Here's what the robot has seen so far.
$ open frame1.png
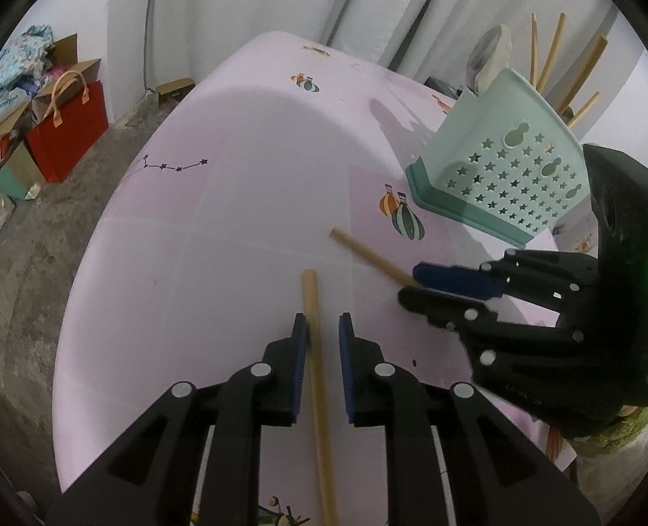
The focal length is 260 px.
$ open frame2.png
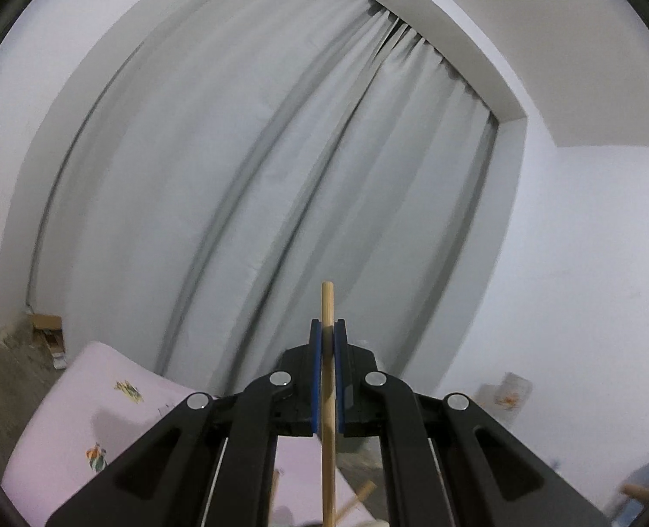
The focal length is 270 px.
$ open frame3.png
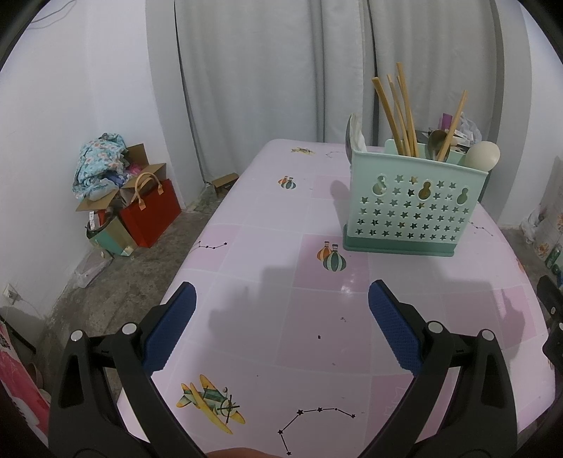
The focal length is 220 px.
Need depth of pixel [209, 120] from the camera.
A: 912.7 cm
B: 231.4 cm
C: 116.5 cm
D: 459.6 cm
C
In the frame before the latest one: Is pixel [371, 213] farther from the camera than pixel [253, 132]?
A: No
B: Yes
B
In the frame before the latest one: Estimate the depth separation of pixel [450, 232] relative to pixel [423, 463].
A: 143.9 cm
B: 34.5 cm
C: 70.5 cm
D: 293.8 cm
A
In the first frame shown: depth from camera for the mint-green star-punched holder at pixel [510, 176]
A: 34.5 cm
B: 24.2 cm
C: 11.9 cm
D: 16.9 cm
D
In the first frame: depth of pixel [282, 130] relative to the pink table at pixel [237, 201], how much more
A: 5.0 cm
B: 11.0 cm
A
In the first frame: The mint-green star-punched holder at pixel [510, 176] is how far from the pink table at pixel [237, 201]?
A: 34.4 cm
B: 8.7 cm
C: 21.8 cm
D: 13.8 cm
C
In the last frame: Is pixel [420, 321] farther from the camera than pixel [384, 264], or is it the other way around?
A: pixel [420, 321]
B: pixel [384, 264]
B
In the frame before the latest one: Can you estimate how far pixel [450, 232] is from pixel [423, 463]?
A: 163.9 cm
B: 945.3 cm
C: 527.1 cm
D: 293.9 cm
A
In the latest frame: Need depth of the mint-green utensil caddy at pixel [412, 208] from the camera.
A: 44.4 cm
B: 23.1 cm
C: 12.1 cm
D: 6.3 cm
B
